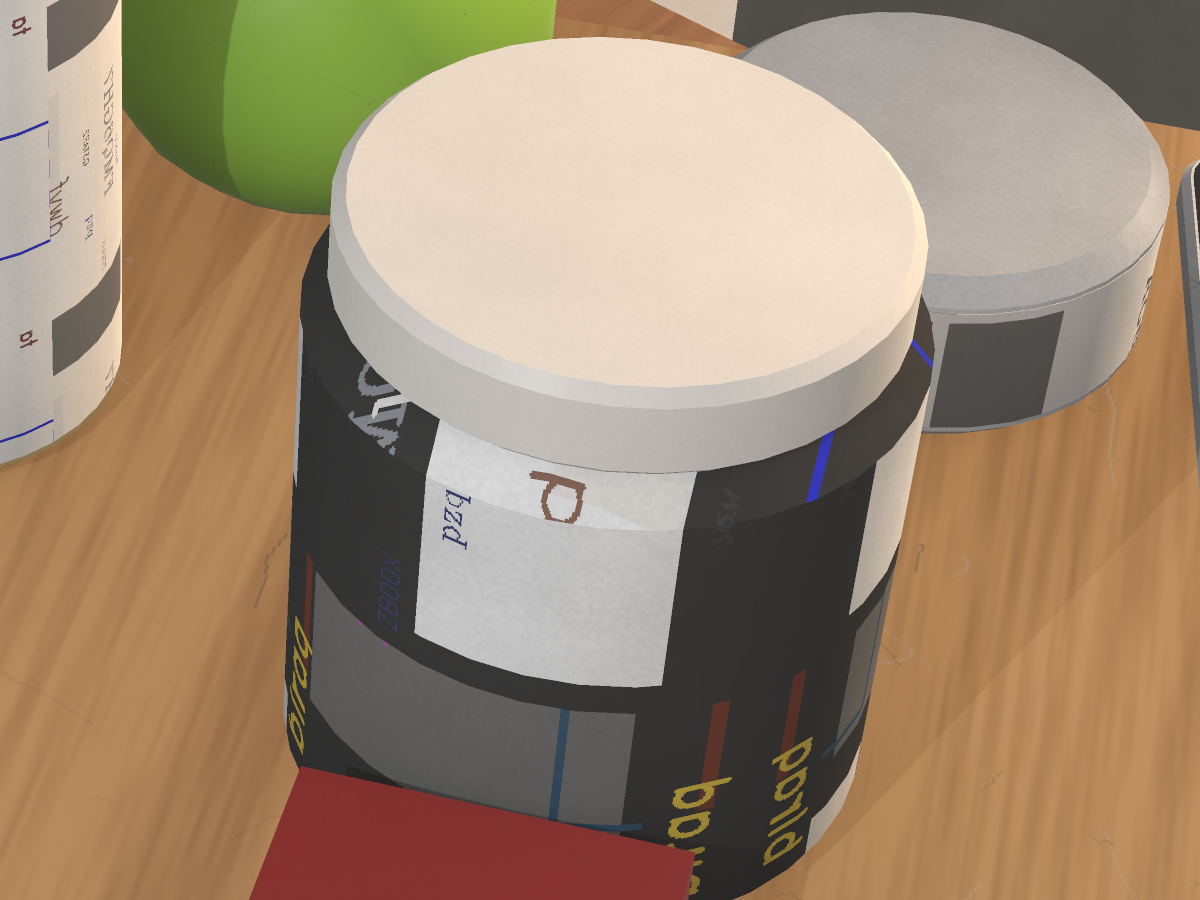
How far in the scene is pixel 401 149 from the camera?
498 mm

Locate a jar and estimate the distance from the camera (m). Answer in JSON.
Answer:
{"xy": [606, 448], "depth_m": 0.469}

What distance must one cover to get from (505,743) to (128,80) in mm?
174

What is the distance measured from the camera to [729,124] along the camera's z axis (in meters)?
0.51

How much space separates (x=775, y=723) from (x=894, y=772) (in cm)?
5.9

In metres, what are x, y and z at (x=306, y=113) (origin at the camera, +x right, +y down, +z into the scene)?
(-0.050, -0.057, 0.611)

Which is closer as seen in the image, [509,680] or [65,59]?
[509,680]

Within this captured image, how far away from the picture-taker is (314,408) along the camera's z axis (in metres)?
0.50

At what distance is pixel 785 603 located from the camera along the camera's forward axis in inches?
19.38

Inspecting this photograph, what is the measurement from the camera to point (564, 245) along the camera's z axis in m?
0.48

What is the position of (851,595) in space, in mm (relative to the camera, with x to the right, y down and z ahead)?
(35, 20, 504)

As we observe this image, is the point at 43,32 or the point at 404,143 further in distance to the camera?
the point at 43,32

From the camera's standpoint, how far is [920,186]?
2.032 ft

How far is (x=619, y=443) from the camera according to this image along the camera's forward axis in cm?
46.8

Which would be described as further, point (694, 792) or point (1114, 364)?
point (1114, 364)

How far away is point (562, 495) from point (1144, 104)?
1.23 meters

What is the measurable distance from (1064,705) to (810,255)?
0.12 m

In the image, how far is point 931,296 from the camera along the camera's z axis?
23.66 inches
